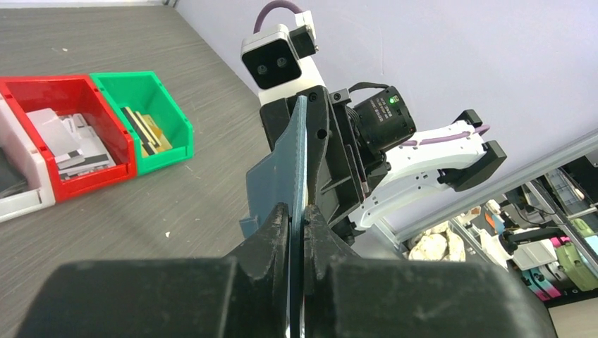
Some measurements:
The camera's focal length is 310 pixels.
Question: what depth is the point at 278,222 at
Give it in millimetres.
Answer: 109 millimeters

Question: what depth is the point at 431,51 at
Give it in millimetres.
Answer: 712 millimeters

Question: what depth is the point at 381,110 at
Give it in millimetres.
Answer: 305 millimeters

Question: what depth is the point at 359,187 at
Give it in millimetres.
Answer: 246 millimeters

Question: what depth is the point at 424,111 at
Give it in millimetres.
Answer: 781 millimeters

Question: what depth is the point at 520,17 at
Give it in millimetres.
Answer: 624 millimeters

